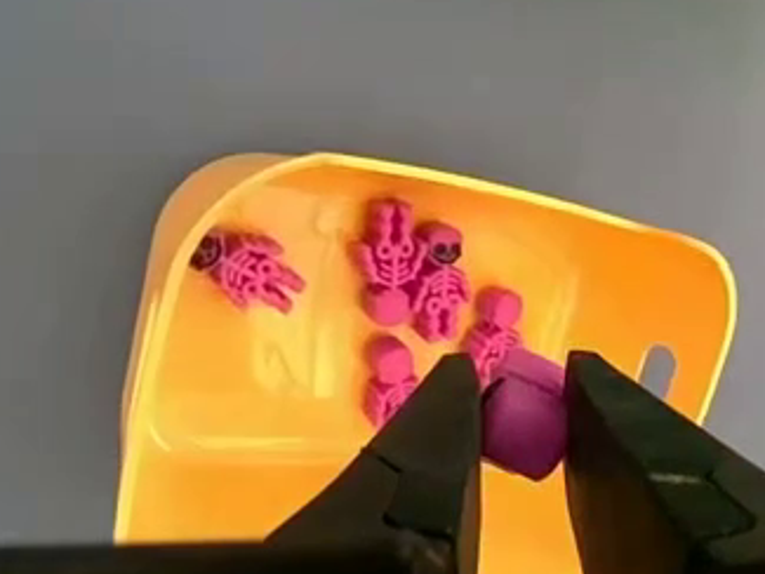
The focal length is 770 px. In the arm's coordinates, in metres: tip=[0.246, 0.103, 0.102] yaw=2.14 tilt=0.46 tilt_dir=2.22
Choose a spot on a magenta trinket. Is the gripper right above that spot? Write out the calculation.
Magenta trinket: at (521, 419)
Where the gripper would land: (306, 228)
Error right in the picture: about -0.006 m, ignoring height (the point only appears right of the landing spot because of the viewpoint)
Error up in the picture: about 0.004 m
Picture right, in the arm's axes = (cos(yaw), sin(yaw)) = (cos(2.14), sin(2.14)) = (-0.539, 0.842)
Picture up, in the arm's axes = (-sin(yaw), cos(yaw)) = (-0.842, -0.539)
Move = error right * picture right + error up * picture up = -0.006 * (-0.539, 0.842) + 0.004 * (-0.842, -0.539) = (0.000, -0.007) m
Target = tip + move = (0.246, 0.103) + (0.000, -0.007) = (0.246, 0.096) m
Length of the move = sqrt(0.000^2 + (-0.007)^2) = 0.007 m
Lined up (within 0.02 m)? 0.007 < 0.02, so yes
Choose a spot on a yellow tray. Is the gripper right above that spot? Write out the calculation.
Yellow tray: at (205, 441)
Where the gripper would land: (306, 228)
Error right in the picture: about -0.031 m
Error up in the picture: about -0.055 m
Picture right, in the arm's axes = (cos(yaw), sin(yaw)) = (cos(2.14), sin(2.14)) = (-0.539, 0.842)
Picture up, in the arm's axes = (-sin(yaw), cos(yaw)) = (-0.842, -0.539)
Move = error right * picture right + error up * picture up = -0.031 * (-0.539, 0.842) + (-0.055) * (-0.842, -0.539) = (0.063, 0.004) m
Target = tip + move = (0.246, 0.103) + (0.063, 0.004) = (0.309, 0.107) m
Length of the move = sqrt(0.063^2 + 0.004^2) = 0.063 m
Lined up (within 0.02 m)? 0.063 >= 0.02, so no
